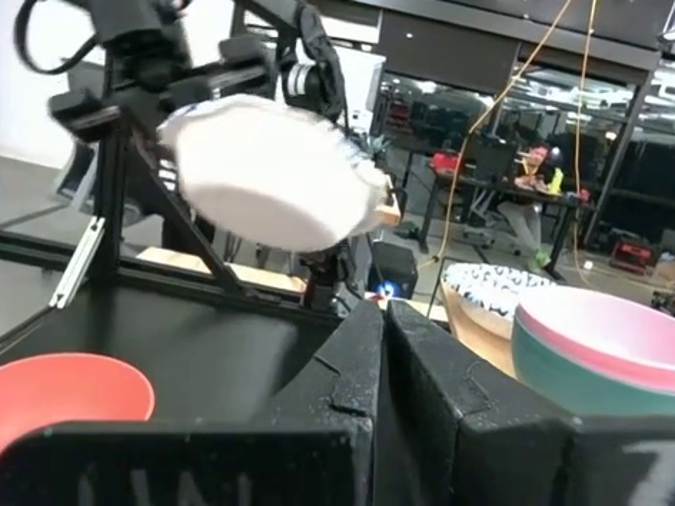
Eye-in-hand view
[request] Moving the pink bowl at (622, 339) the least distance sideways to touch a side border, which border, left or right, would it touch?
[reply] right
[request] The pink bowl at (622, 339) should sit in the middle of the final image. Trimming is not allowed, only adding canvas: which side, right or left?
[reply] right
